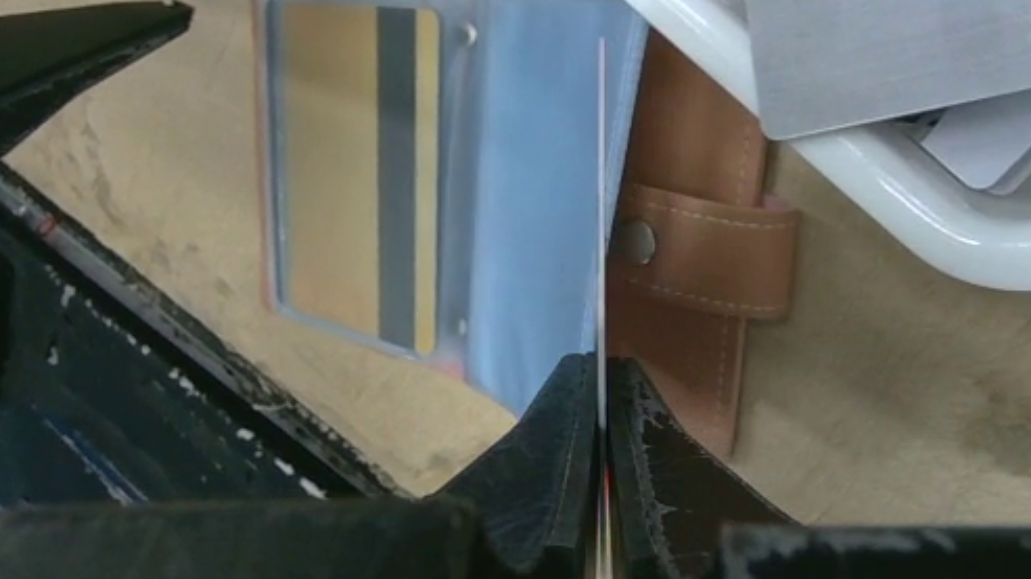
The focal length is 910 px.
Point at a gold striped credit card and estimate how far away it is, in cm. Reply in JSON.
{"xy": [356, 95], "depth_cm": 22.7}
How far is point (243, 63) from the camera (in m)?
0.272
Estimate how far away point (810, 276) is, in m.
0.184
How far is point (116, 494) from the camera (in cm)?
34.0
